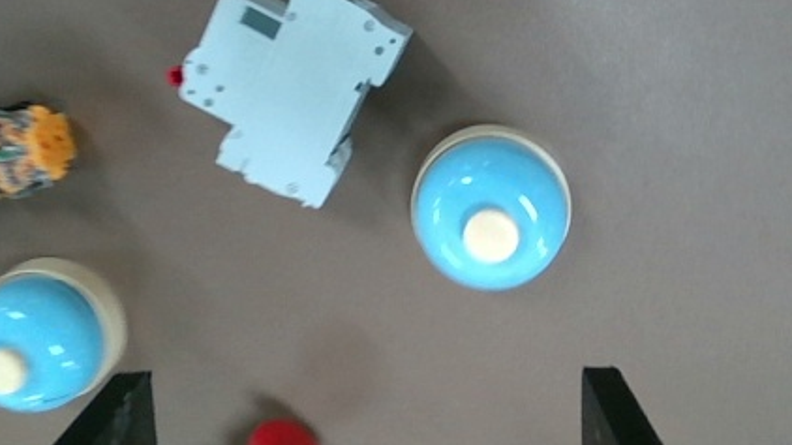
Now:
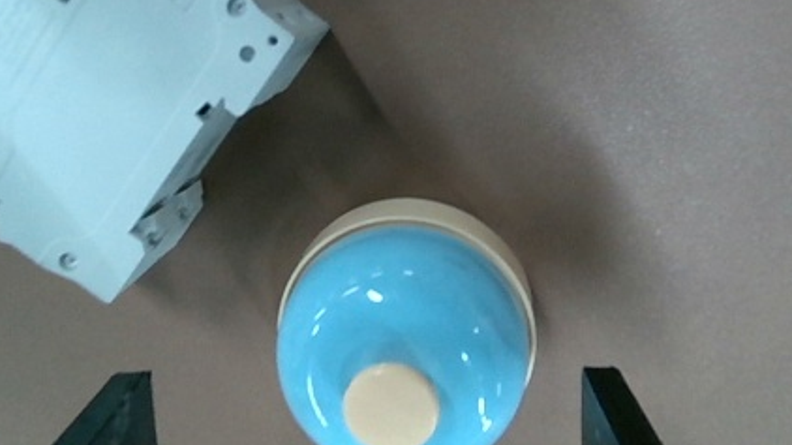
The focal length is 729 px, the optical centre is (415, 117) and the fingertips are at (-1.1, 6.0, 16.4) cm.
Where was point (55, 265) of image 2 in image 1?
[284, 191]
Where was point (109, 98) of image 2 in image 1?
[305, 89]
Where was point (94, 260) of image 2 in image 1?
[307, 184]
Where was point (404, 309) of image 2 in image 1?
[488, 184]
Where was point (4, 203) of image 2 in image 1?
[252, 160]
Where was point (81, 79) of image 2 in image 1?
[287, 81]
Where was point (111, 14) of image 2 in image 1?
[300, 42]
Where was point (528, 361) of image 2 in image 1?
[567, 210]
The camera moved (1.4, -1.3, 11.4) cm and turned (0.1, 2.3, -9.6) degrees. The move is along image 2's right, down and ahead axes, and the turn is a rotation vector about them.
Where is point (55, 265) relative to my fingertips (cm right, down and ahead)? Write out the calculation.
Same point in image 1: (284, 191)
Lens distortion: small
Without the rotation = (284, 191) rotated by (-0.1, -2.3, 9.6) degrees = (243, 167)
Disparity in x = 243 - 55 = 188 px
Pixels from centre = 243 - 415 = -172 px
Depth = (focal length * move right - pixels from centre * move ahead) / disparity = (729 * 1.4 - (-172) * 11.4) / 188 = (1020.6 - (-1960.8)) / 188 = 2981.4 / 188 = 15.9 cm
Right of the camera = (x - centre x) * depth / focal length = (55 - 415) * 15.9 / 729 = -7.9 cm
Down from the camera = (y - centre y) * depth / focal length = (265 - 117) * 15.9 / 729 = 3.2 cm
Offset = (right, down, depth) - fingertips = (-7.9, 3.2, 15.9) - (-1.1, 6.0, 16.4) = (-6.8, -2.8, -0.5) cm
If I closed now, would that point be between the fingertips? no
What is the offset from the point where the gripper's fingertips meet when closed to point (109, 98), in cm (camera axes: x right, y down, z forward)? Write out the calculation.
Same point in image 1: (305, 89)
Lens distortion: small
Without the rotation = (305, 89) rotated by (-0.1, -2.3, 9.6) degrees = (281, 70)
Disparity in x = 281 - 109 = 172 px
Pixels from centre = 281 - 415 = -134 px
Depth = (focal length * move right - pixels from centre * move ahead) / disparity = (729 * 1.4 - (-134) * 11.4) / 172 = (1020.6 - (-1527.6)) / 172 = 2548.2 / 172 = 14.8 cm
Right of the camera = (x - centre x) * depth / focal length = (109 - 415) * 14.8 / 729 = -6.2 cm
Down from the camera = (y - centre y) * depth / focal length = (98 - 117) * 14.8 / 729 = -0.4 cm
Offset = (right, down, depth) - fingertips = (-6.2, -0.4, 14.8) - (-1.1, 6.0, 16.4) = (-5.1, -6.4, -1.6) cm
If I closed now, would that point be between the fingertips? no
